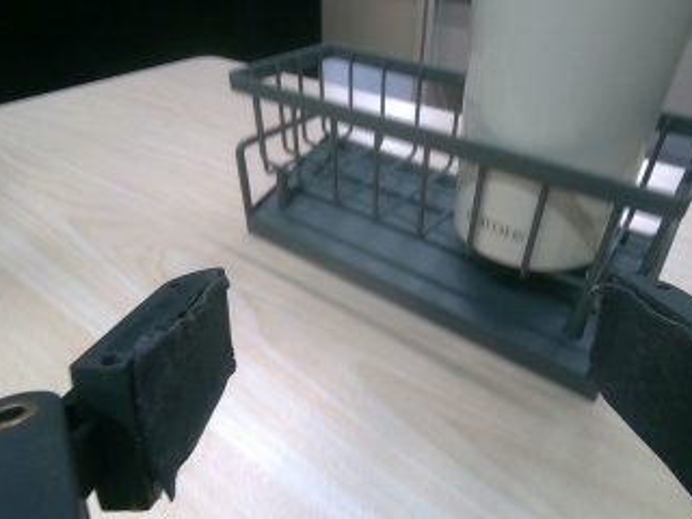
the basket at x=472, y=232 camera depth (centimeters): 22
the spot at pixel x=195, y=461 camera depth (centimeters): 19
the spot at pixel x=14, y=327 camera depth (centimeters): 25
